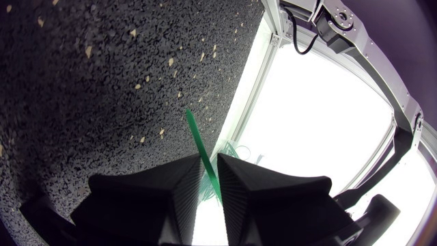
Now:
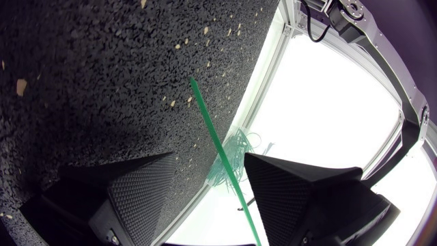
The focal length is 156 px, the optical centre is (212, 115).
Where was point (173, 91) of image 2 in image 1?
[140, 129]
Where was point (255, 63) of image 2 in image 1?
[238, 79]
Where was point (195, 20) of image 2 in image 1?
[155, 54]
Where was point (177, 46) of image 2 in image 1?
[138, 85]
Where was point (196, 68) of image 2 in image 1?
[164, 102]
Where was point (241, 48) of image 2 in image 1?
[219, 70]
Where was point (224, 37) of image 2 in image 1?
[196, 64]
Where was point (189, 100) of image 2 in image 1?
[161, 132]
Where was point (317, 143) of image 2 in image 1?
[309, 152]
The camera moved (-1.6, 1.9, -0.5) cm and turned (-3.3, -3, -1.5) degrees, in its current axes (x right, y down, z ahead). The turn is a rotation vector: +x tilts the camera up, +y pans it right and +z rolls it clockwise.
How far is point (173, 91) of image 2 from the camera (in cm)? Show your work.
In image 1: (140, 129)
Lens distortion: too large to triangulate
Estimated depth: about 10.4 cm
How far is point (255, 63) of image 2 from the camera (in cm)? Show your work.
In image 1: (238, 79)
Lens distortion: small
With the camera's turn undone = (238, 79) rotated by (3.3, 3, 1.5) degrees = (248, 70)
Disparity in x = 248 - 255 = -7 px, too small to triangulate
Estimated depth: about 25.6 cm
